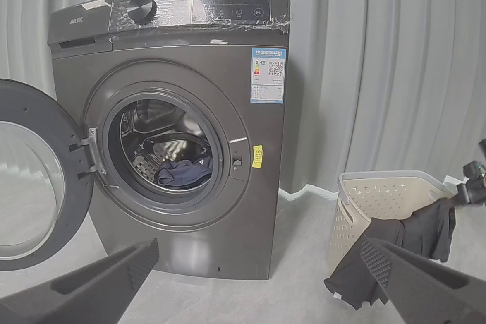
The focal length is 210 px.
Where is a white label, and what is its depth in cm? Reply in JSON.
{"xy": [268, 62], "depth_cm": 41.1}
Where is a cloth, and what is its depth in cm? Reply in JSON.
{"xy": [425, 234], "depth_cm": 42.9}
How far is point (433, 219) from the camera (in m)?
0.43
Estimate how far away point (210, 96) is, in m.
0.44
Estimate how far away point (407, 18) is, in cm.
87.4
